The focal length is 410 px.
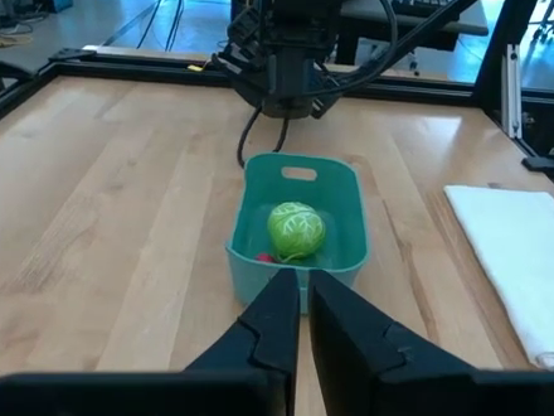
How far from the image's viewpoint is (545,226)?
1.350 ft

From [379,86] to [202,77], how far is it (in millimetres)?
296

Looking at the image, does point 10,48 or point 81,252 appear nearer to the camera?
point 81,252

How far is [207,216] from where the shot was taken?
395 mm

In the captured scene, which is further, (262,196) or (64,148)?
(64,148)

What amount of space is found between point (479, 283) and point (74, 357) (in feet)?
1.046

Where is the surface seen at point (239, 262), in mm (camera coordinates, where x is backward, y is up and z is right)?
(-285, -38, -26)

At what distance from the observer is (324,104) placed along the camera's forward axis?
1.809ft

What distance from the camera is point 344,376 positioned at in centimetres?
7.4

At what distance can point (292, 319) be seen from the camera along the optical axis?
0.247ft

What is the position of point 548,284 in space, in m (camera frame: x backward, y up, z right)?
(-0.342, -0.064, 0.227)

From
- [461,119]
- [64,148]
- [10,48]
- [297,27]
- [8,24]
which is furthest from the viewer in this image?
[8,24]

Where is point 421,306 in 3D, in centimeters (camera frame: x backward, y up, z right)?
(-32.1, -7.8, 11.3)

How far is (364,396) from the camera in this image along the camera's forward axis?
0.064m

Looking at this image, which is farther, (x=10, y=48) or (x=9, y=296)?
(x=10, y=48)

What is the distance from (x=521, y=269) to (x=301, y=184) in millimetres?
209

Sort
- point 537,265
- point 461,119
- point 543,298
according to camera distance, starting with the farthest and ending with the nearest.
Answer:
point 461,119, point 537,265, point 543,298

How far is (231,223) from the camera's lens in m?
0.389

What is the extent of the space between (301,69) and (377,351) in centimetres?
40.0

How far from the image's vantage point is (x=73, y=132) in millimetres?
510

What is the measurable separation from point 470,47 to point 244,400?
109.4 centimetres

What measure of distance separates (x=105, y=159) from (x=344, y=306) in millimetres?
445

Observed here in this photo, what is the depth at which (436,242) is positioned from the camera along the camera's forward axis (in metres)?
0.389
